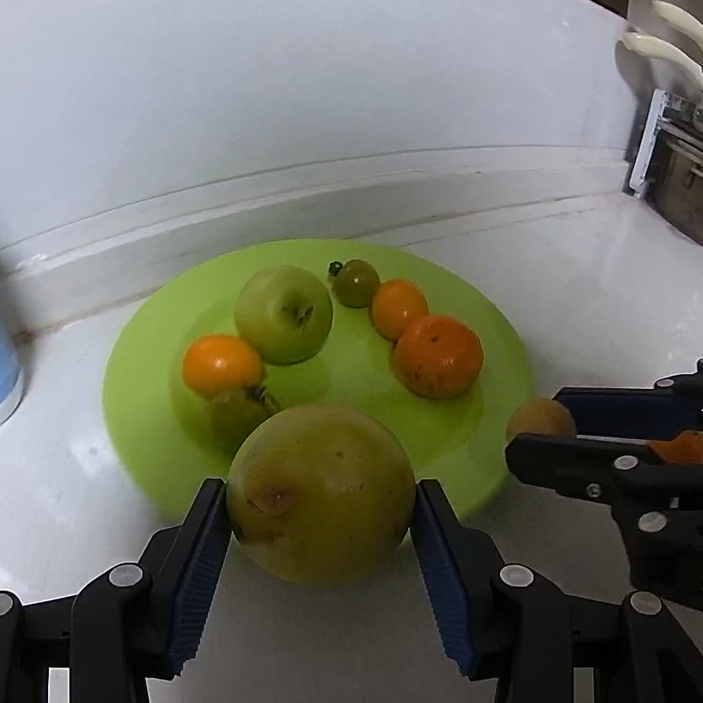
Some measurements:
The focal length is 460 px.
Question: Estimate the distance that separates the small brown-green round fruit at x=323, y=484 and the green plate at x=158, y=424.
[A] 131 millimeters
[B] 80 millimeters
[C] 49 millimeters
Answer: [A]

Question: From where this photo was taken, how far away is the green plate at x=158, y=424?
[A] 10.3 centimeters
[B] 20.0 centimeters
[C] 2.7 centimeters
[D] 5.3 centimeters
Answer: [B]

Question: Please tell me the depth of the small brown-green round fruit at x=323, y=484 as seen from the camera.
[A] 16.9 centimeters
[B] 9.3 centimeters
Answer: [B]

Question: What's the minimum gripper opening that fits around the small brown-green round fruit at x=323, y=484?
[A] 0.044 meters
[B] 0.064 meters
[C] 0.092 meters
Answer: [A]

